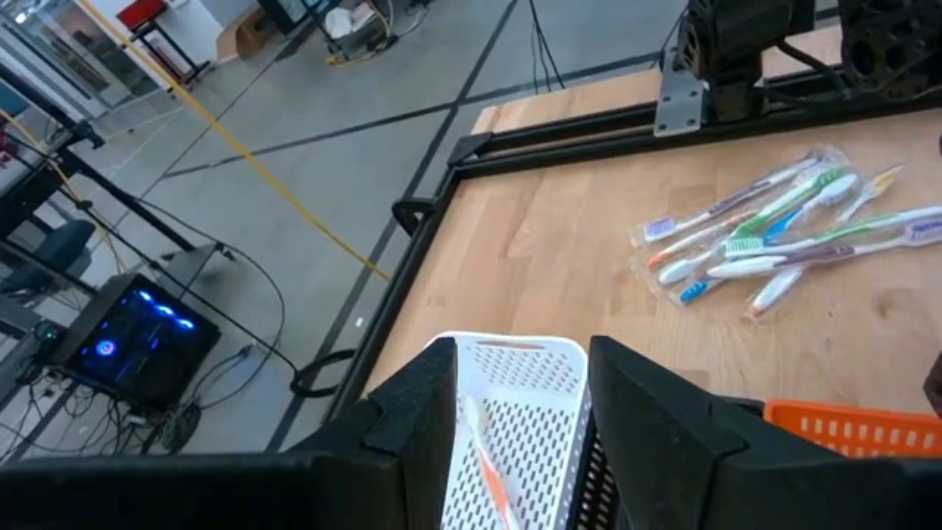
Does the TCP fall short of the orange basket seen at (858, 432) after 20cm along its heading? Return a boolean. false
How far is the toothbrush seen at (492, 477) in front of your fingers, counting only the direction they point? 21.0cm
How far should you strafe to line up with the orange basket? right by 21.6cm
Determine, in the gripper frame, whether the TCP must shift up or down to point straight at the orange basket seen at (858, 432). down
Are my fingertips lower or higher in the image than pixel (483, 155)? lower
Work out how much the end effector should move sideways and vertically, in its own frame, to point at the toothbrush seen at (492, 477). right by 0.3cm and down by 23.6cm
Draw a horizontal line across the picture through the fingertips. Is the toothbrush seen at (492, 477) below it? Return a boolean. true
